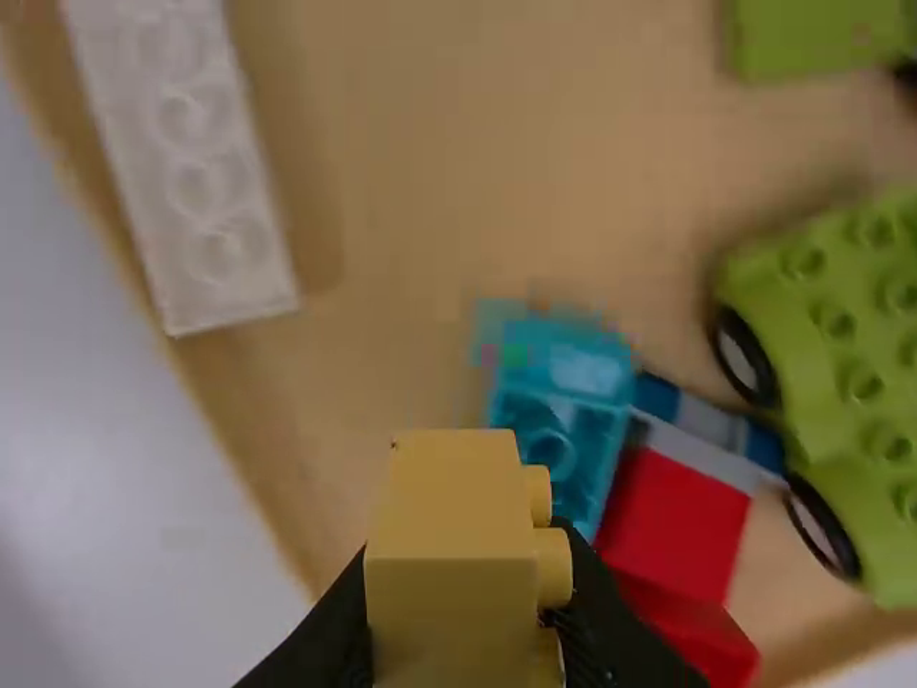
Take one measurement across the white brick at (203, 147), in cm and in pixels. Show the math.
True size ≈ 3.5 cm
Endpoints: (111, 174), (254, 133)
Size in the image = √((254 − 111)² + (174 − 133)²) = 149 px
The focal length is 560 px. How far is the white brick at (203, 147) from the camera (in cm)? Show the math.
Distance from the camera = focal length × true size / size in the image = 560 × 3.5 / 149 = 13.2 cm
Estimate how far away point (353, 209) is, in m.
0.147
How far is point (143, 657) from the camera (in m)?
0.165
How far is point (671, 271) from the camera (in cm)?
15.2
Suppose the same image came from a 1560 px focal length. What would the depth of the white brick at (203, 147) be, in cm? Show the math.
Distance from the camera = focal length × true size / size in the image = 1560 × 3.5 / 149 = 36.6 cm
